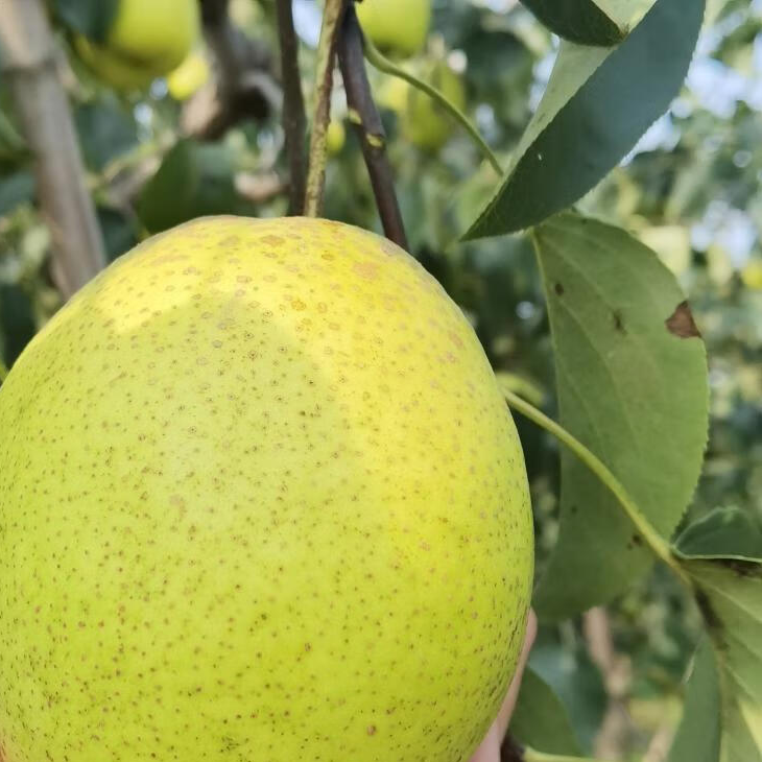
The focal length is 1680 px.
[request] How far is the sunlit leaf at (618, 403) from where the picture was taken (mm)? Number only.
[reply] 328
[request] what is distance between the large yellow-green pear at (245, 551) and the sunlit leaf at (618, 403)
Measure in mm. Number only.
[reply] 111
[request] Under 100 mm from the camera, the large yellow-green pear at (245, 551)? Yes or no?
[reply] No
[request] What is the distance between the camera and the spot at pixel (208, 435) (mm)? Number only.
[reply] 253
